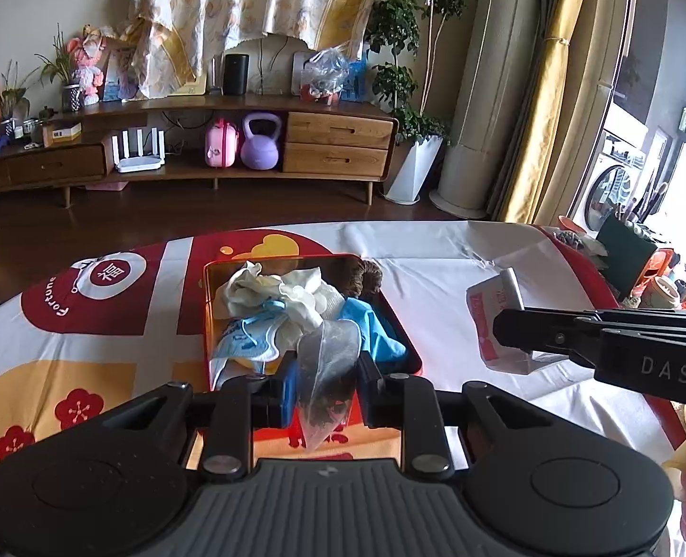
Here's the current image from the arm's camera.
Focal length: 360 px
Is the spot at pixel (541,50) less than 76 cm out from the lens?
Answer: no
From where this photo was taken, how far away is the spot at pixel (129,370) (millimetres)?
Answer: 293 mm
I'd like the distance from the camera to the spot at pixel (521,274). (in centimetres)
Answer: 54.0 cm
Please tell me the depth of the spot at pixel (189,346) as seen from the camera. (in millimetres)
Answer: 335 mm
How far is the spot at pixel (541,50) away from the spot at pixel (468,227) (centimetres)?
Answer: 135.6 cm
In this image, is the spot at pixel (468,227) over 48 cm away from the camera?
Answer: yes
